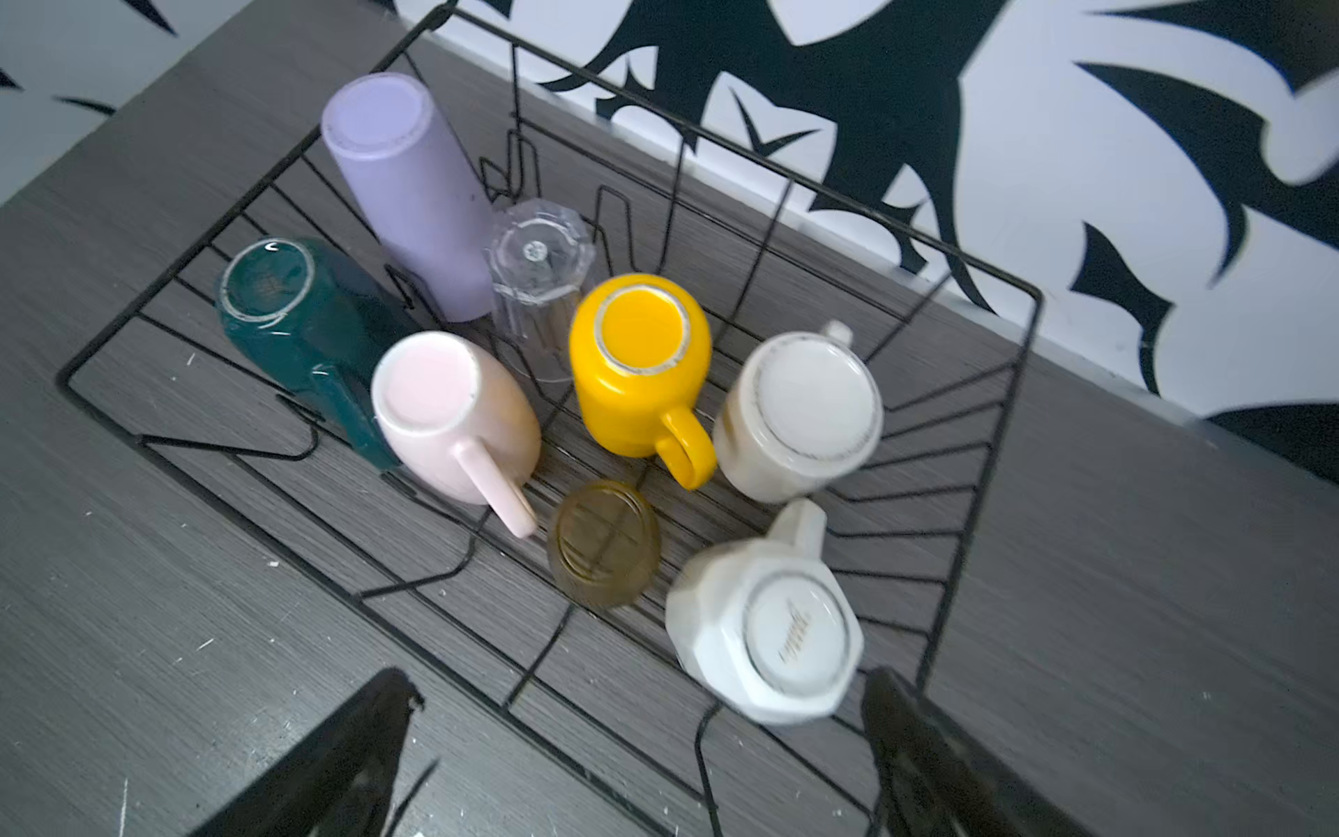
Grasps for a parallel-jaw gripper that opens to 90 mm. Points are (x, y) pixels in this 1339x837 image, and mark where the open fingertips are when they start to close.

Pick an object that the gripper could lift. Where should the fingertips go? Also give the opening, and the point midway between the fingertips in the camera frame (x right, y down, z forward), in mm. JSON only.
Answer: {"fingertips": [[536, 575], [674, 524]], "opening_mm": 82, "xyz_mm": [-18, 68, 267]}

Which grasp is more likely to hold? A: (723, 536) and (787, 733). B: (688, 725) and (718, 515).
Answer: A

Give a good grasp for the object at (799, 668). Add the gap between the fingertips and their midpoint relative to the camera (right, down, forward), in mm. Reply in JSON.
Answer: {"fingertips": [[748, 738], [766, 525]], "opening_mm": 90, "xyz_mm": [57, 91, 224]}

